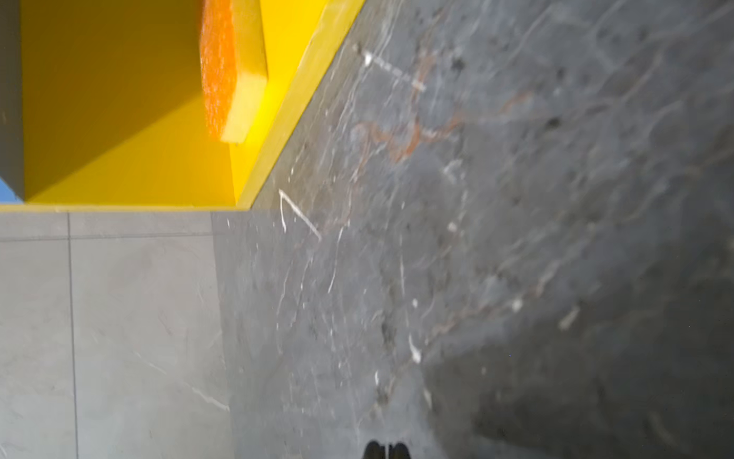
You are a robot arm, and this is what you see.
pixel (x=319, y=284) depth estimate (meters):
0.174
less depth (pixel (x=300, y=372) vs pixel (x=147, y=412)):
pixel (x=300, y=372)
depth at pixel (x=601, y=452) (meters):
0.059
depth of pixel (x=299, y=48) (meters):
0.150
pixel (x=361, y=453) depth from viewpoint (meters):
0.140
